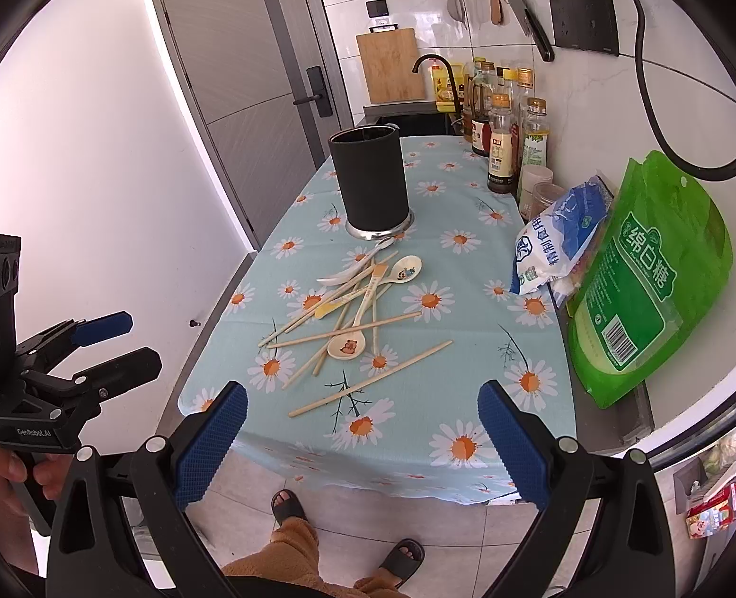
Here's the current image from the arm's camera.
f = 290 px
Report the depth value at pixel x=124, y=219. Answer in centimetres. Tell me briefly.
The estimated depth of pixel x=124, y=219 from the camera is 100.8 centimetres.
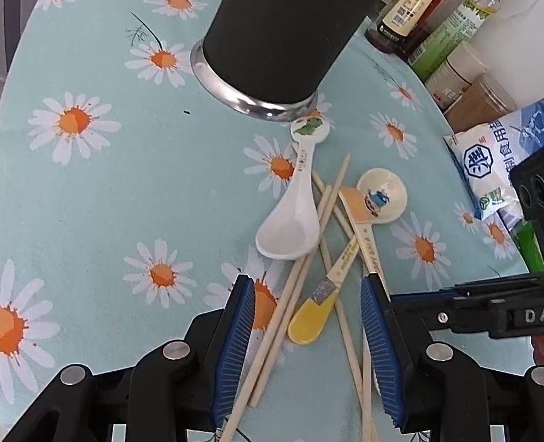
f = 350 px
Report the depth value at pixel x=286, y=187. Answer in centimetres. Tell me briefly.
The estimated depth of pixel x=286, y=187 from the camera is 24.5 centimetres.
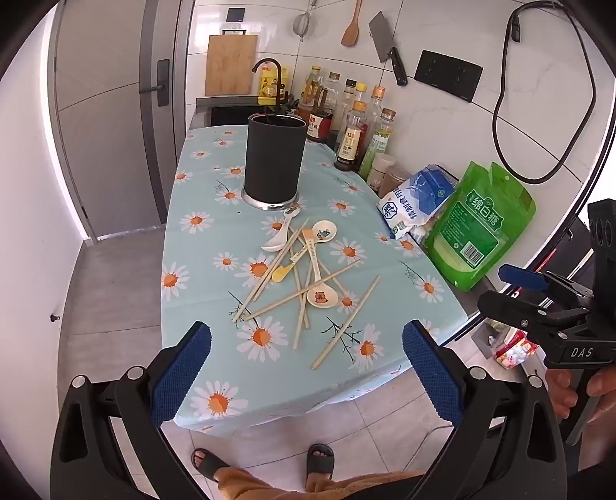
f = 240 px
Report the depth value at pixel x=230, y=345. Answer in centimetres. Tell me briefly.
The estimated depth of pixel x=230, y=345 from the camera is 25.8 centimetres.
